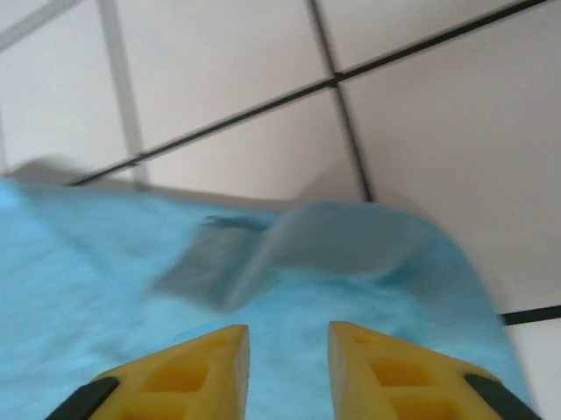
The blue cloth at pixel (351, 254) and the surface at (487, 340) are 53 mm apart.
The surface at (159, 198) has a depth from the camera of 161 mm.
The distance between the lens and the surface at (233, 114) is 150 mm.
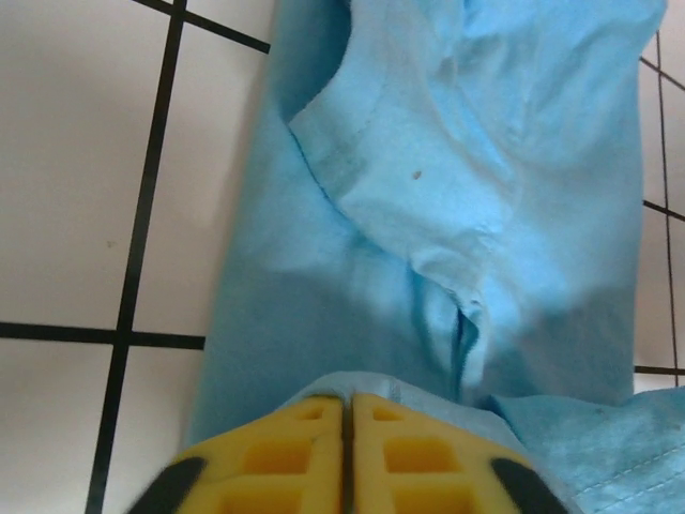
The surface at (454, 349) and the surface at (75, 393) are 118 mm apart.
The surface at (366, 48) has a depth from the camera of 111 mm.
The distance between the lens and the surface at (42, 337) is 105 mm.
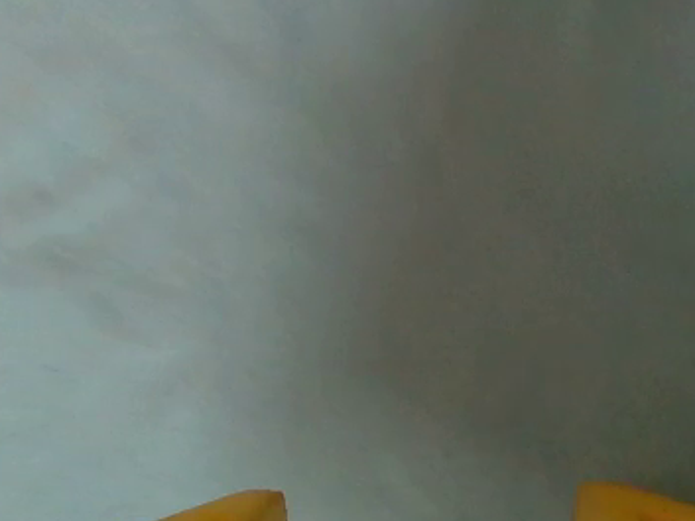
The surface at (97, 256) and the light blue t-shirt at pixel (176, 116) are 30 mm apart.
The light blue t-shirt at pixel (176, 116) has a depth from the camera of 136 mm.
The distance between the lens and the surface at (89, 425) is 145 mm.
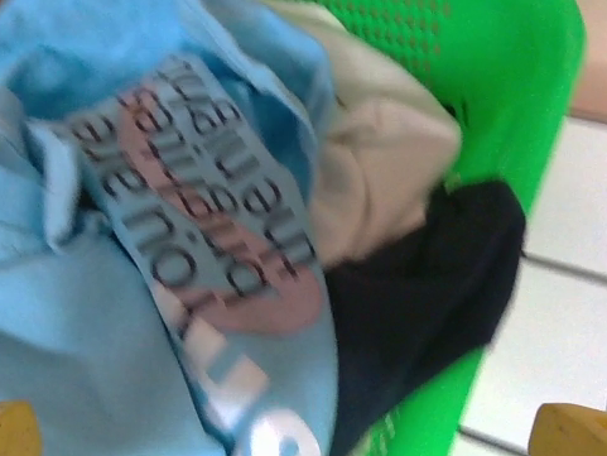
The cream-white t-shirt at pixel (379, 154) and the green basket at pixel (468, 15) are 96 mm apart.
The surface at (429, 135) has a depth from the camera of 224 mm.
The distance between the lens and the light blue t-shirt at pixel (63, 318) is 137 mm.
